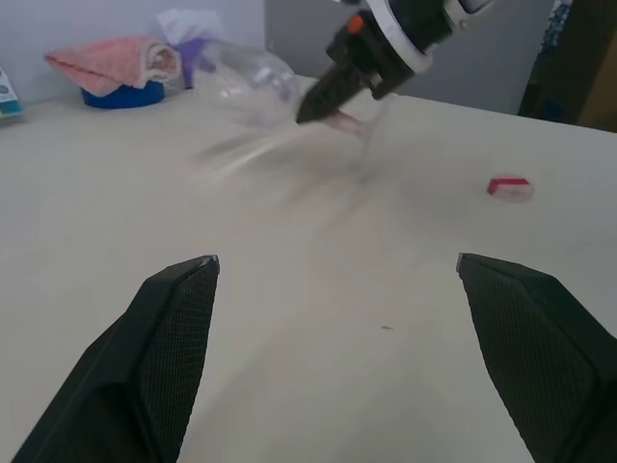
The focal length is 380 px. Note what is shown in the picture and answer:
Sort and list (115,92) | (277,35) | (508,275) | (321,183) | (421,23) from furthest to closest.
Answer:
(277,35) → (115,92) → (321,183) → (421,23) → (508,275)

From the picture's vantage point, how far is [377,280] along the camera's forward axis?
250 millimetres

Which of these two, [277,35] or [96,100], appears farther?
[277,35]

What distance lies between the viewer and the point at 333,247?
283 mm

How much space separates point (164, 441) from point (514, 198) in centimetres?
35.9

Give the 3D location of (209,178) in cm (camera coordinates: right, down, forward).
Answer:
(-9.7, -5.2, 37.2)

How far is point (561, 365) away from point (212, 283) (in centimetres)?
7.7

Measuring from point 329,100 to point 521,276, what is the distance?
26.9cm

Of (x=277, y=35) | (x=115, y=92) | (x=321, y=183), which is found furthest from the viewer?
(x=277, y=35)

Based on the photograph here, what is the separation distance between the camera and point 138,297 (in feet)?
0.239

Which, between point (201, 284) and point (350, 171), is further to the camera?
point (350, 171)

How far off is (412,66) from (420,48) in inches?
0.54

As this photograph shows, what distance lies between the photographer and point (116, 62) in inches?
20.95

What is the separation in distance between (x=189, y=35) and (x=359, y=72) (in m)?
0.516

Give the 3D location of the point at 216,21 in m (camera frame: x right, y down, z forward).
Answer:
(-0.173, -0.394, 0.710)

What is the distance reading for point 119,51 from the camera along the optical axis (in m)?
0.541

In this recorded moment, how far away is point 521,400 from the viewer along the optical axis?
7.4 cm

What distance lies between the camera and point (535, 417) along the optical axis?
2.75 inches

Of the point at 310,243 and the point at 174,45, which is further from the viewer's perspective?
the point at 174,45

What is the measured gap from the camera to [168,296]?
0.237 ft

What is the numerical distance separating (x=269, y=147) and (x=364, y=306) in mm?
268

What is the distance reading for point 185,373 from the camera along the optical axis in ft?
0.247

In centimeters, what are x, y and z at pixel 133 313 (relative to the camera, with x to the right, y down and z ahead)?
(-3.1, 1.5, 6.8)
